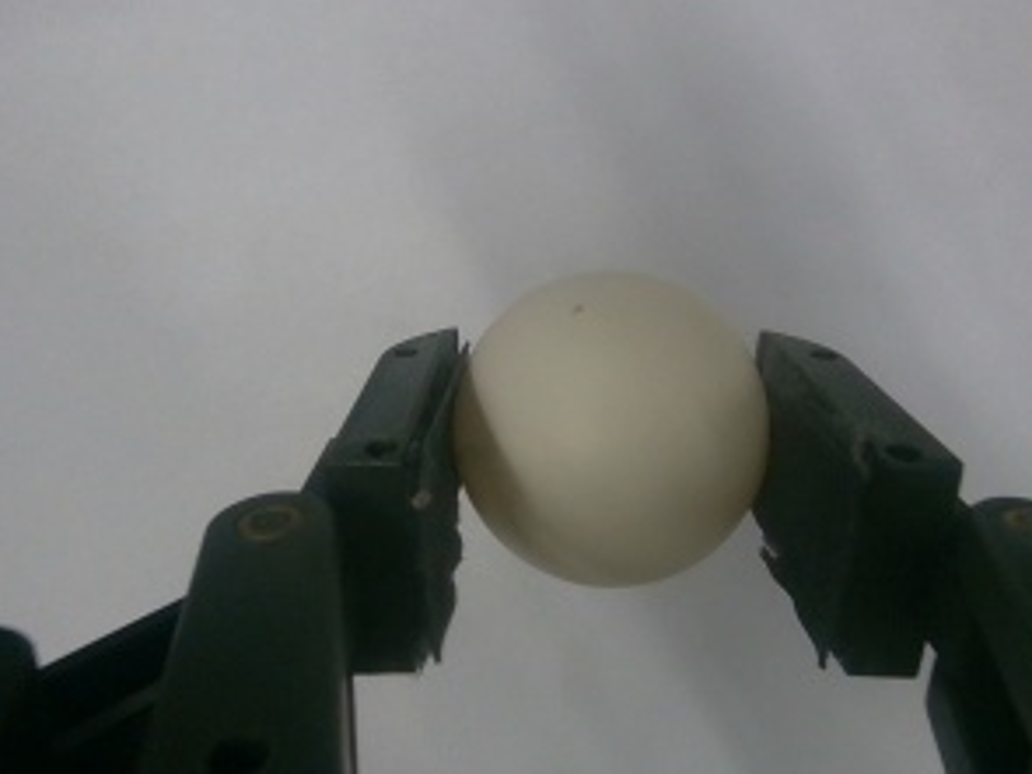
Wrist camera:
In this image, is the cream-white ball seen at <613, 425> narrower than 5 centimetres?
yes
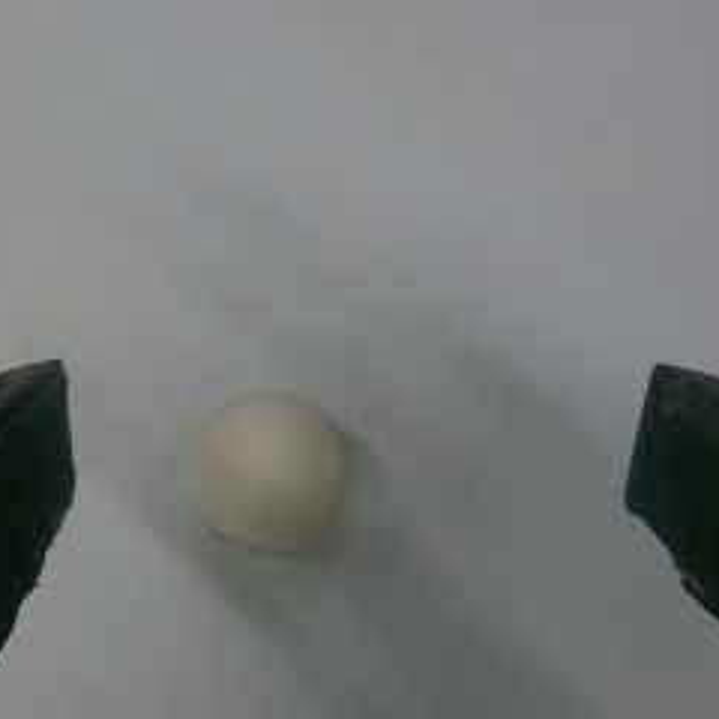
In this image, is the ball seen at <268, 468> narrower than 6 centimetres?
yes
